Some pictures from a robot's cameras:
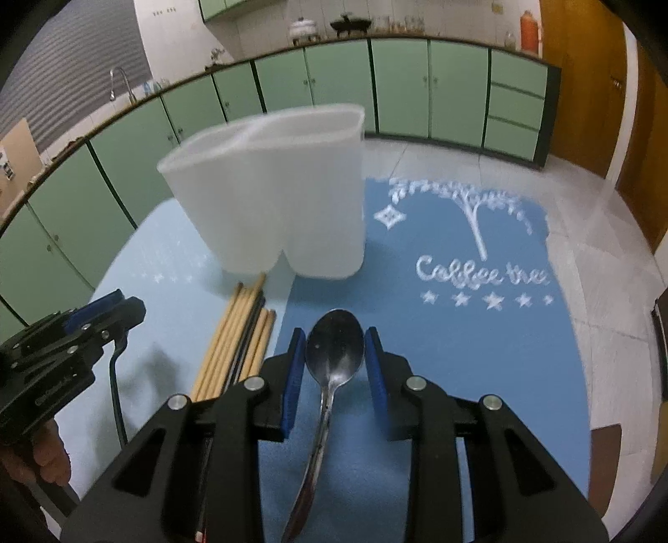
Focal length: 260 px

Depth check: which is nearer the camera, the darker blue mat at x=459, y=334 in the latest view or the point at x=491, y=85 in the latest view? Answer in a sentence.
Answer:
Weighing the darker blue mat at x=459, y=334 in the latest view against the point at x=491, y=85 in the latest view for camera distance, the nearer is the darker blue mat at x=459, y=334 in the latest view.
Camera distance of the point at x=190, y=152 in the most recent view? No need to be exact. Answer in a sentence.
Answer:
The distance from the camera to the point at x=190, y=152 in the most recent view comes out to 18 centimeters.
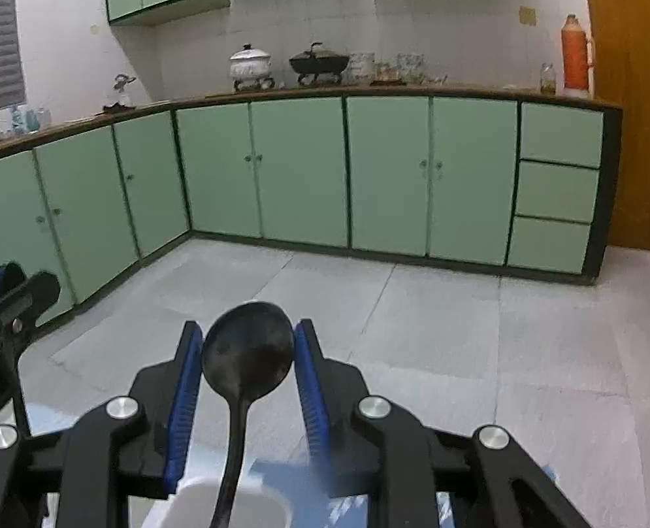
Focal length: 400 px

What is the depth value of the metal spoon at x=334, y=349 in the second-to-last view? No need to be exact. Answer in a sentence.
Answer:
As far as I can tell, the metal spoon at x=334, y=349 in the second-to-last view is 12 centimeters from the camera.
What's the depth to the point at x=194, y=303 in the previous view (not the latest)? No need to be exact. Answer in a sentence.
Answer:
In camera coordinates, the point at x=194, y=303 in the previous view (not the latest) has a depth of 22 centimeters.
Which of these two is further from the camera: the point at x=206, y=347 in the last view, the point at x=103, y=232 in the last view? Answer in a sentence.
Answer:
Comparing the point at x=103, y=232 in the last view and the point at x=206, y=347 in the last view, the more distant object is the point at x=103, y=232 in the last view.
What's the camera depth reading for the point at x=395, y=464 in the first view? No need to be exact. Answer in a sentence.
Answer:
Relative to the camera, the point at x=395, y=464 in the first view sits at a depth of 12 centimeters.
